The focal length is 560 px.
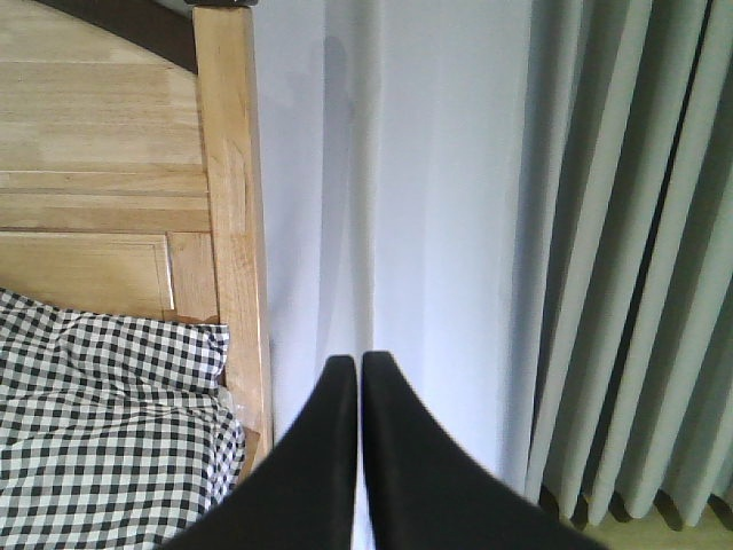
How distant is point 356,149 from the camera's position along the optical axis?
858 mm

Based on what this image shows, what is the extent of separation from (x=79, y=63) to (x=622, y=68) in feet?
2.565

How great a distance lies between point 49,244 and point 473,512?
879mm

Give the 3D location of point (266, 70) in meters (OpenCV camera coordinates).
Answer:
(-0.130, -0.268, 0.845)

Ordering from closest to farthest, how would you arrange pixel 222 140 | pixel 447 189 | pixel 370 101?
pixel 222 140
pixel 370 101
pixel 447 189

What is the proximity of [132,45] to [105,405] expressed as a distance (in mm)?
462

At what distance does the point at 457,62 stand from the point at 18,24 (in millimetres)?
583

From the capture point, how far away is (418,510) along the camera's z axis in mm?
65

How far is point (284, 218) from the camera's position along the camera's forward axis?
927 mm

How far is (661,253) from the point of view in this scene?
98.8 centimetres

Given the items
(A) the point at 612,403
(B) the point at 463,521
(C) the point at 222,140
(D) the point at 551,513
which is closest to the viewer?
(B) the point at 463,521

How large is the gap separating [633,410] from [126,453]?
934 mm

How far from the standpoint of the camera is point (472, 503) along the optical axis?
0.066 meters

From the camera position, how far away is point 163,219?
0.803 metres

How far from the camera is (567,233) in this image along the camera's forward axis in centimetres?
101.4

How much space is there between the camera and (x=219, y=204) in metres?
0.782

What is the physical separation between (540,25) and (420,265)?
406 millimetres

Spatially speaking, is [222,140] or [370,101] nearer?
[222,140]

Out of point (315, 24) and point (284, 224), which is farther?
point (284, 224)

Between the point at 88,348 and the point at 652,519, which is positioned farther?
the point at 652,519

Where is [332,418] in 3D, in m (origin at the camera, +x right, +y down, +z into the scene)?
(-0.003, 0.026, 0.089)

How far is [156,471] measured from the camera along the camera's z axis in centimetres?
66.0

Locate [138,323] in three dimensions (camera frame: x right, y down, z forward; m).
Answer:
(-0.318, 0.108, 0.837)
